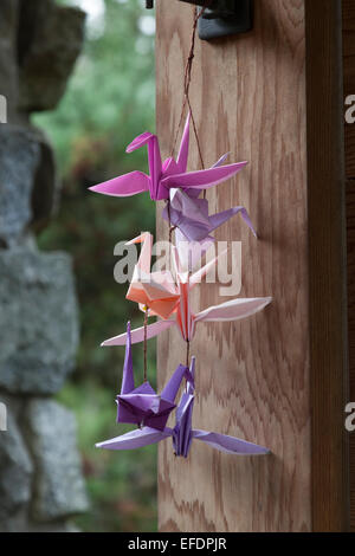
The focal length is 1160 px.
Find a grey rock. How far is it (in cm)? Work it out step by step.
Pixel: (55, 461)
Opposite edges: (47, 400), (62, 517)
Apparent size = sqrt((62 - 47)^2 + (517 - 400)^2) = 118 px
Physical size: about 16.9 cm
Depth = focal length * physical size / apparent size = 1160 * 16.9 / 118 = 166.1 cm
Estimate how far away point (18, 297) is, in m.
1.63
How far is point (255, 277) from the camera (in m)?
1.11
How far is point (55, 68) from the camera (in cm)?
171.7
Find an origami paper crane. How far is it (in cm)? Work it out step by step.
Pixel: (184, 433)
Opposite edges: (96, 444), (269, 451)
Apparent size = sqrt((269 - 96)^2 + (451 - 444)^2) = 173 px
Physical size: about 15.8 cm
Depth = focal length * physical size / apparent size = 1160 * 15.8 / 173 = 105.9 cm
